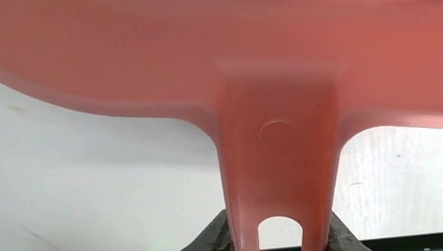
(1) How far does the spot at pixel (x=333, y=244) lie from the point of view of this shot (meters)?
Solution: It's about 0.106 m away.
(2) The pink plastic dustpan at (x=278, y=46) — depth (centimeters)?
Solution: Maybe 9.3 cm.
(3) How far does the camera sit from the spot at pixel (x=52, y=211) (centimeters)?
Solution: Looks like 21.0 cm.
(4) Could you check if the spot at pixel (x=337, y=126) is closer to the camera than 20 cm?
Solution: Yes
